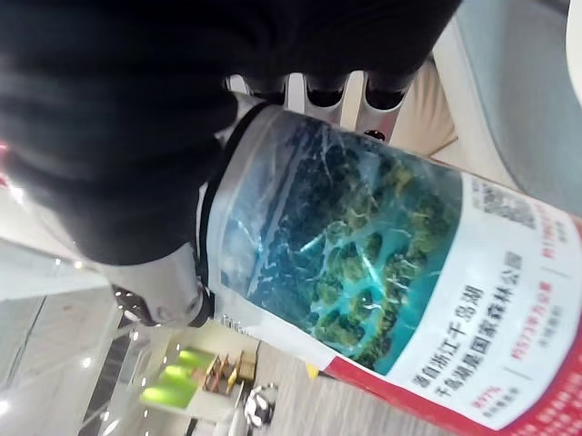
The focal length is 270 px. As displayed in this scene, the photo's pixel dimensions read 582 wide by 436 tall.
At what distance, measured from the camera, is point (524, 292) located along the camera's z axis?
6.3cm

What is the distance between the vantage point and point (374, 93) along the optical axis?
98mm

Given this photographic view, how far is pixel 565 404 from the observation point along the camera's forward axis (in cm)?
5.9

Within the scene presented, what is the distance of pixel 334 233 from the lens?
0.239ft

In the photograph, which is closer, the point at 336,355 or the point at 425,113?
the point at 336,355

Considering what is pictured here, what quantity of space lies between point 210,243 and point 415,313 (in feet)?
0.18

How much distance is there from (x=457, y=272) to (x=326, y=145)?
0.152 ft

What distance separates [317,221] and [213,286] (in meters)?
0.04

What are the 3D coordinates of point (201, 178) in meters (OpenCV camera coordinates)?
(-0.017, -0.011, 0.060)

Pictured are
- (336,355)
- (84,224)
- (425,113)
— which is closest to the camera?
(84,224)

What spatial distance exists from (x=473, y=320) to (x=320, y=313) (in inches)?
1.40

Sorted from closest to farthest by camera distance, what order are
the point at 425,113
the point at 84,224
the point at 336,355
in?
the point at 84,224 → the point at 336,355 → the point at 425,113

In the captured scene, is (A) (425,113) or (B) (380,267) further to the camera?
(A) (425,113)

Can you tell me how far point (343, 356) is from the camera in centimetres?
7.6

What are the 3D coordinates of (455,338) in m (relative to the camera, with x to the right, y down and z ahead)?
(0.041, 0.026, 0.064)

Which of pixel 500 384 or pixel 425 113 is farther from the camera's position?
pixel 425 113

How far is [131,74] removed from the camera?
0.04 meters

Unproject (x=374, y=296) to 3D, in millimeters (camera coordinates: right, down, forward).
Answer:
(23, 18, 69)

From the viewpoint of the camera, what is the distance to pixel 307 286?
75 millimetres

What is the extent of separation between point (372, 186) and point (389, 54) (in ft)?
0.10

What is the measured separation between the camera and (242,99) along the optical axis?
85 millimetres

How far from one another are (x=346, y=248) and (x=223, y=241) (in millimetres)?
34

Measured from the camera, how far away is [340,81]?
91 millimetres
